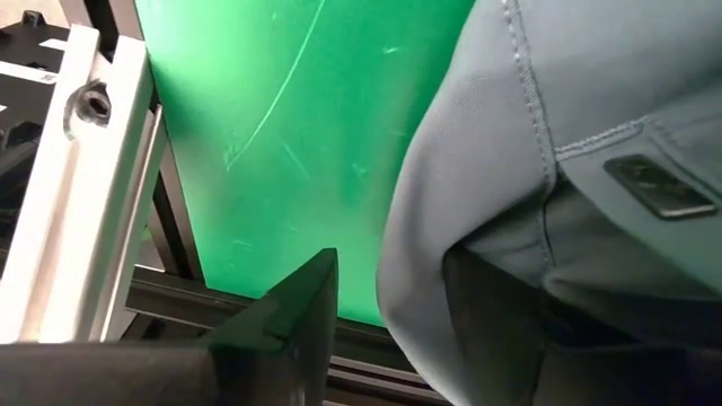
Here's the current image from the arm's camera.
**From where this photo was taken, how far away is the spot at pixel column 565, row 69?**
It's roughly 6.8 centimetres from the lens.

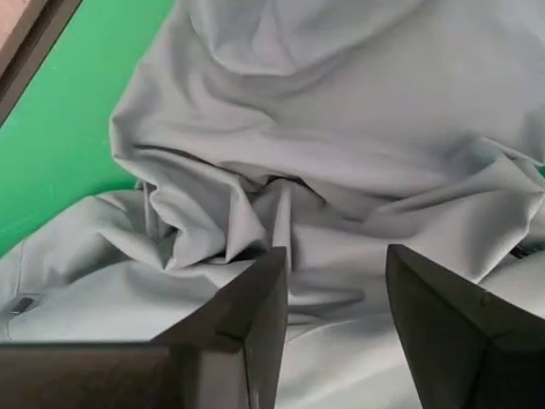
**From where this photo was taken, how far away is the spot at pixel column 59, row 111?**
It's roughly 23.4 centimetres from the lens.

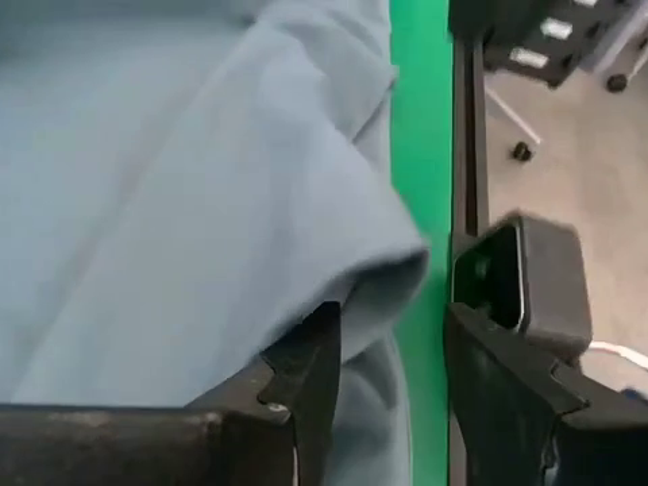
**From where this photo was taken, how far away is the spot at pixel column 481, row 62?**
It's roughly 25.8 centimetres from the lens.

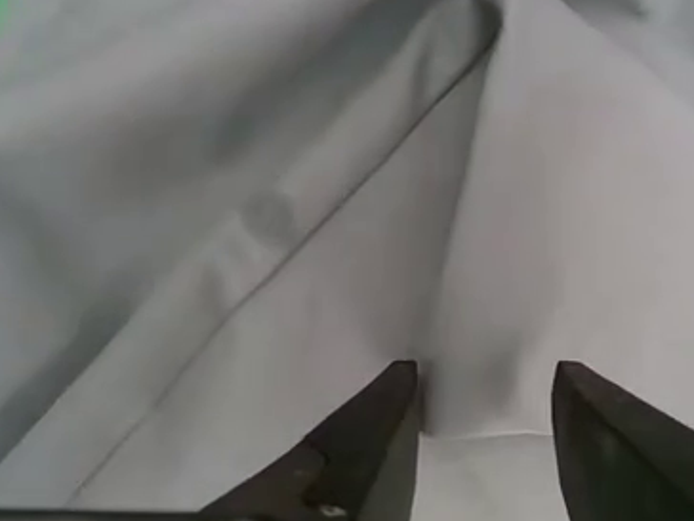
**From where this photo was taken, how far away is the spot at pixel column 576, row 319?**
It's roughly 13.0 centimetres from the lens.

